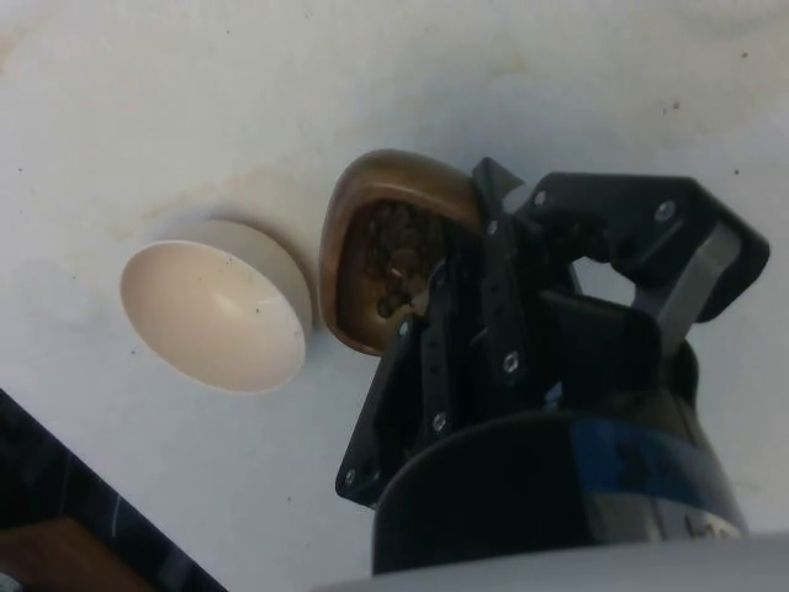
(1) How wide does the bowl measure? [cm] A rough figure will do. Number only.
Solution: 12
